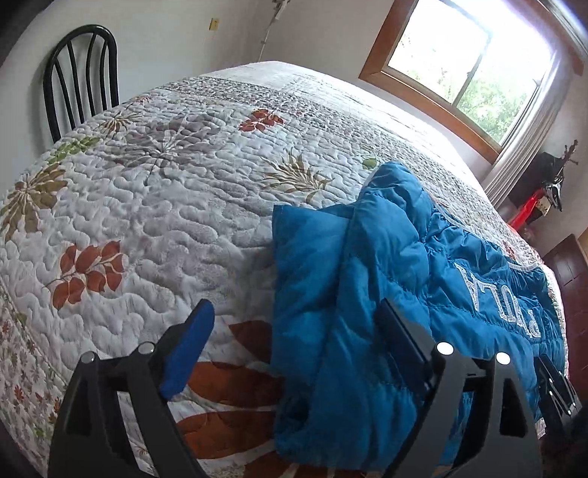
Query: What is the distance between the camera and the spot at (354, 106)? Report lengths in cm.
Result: 60.7
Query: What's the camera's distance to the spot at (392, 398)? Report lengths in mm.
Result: 81
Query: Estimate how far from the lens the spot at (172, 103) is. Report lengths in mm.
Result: 331
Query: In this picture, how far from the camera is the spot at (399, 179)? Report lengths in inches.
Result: 7.3
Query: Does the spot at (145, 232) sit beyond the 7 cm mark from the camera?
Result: yes
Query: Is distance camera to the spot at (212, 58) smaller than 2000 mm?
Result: yes
